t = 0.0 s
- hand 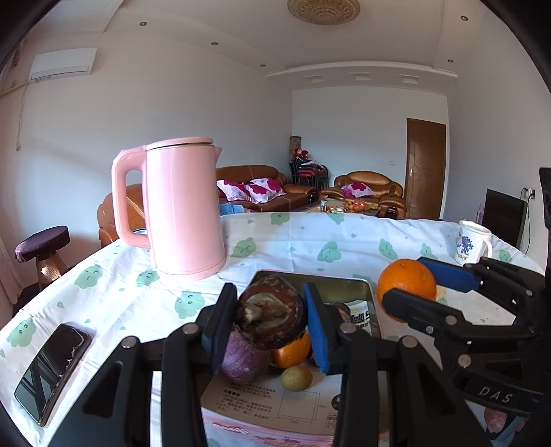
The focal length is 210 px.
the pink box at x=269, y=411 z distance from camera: 12.9 centimeters
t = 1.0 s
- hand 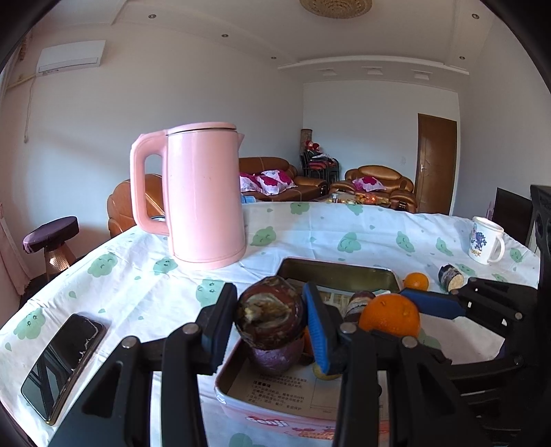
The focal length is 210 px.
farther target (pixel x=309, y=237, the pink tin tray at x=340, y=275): pixel x=309, y=237
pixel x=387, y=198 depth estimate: 287.5 centimeters
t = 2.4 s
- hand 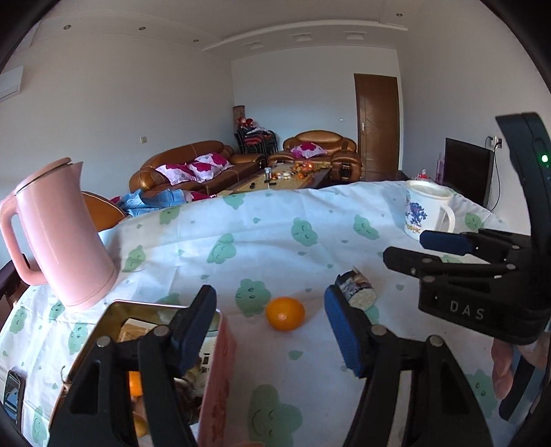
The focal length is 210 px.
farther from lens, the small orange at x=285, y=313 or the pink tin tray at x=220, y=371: the small orange
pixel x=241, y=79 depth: 363.2 centimeters
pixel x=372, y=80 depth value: 287.9 centimeters
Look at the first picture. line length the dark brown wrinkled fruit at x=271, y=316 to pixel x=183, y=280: 26.9 centimeters
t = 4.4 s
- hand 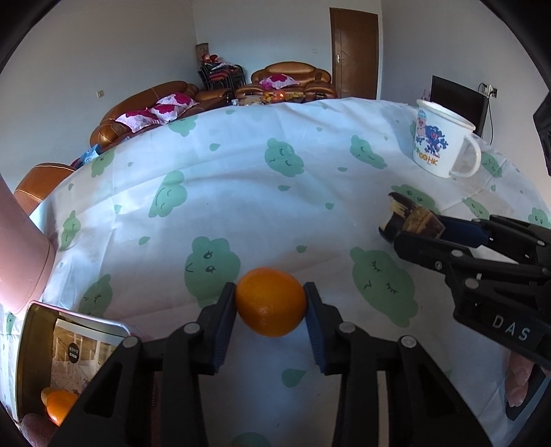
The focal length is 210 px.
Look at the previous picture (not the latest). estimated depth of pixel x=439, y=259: 9.9 centimeters
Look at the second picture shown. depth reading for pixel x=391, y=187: 314.5 centimeters
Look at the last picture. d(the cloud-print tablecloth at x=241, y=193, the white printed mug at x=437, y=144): 26.5 centimeters
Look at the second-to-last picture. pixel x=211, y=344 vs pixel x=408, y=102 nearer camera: pixel x=211, y=344
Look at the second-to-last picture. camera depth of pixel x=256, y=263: 31.2 centimeters
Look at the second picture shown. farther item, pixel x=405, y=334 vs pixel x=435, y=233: pixel x=435, y=233
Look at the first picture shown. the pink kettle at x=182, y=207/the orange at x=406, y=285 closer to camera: the orange
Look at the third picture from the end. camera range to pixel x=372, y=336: 6.8 centimeters
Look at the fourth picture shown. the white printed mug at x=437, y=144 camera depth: 19.5 centimeters
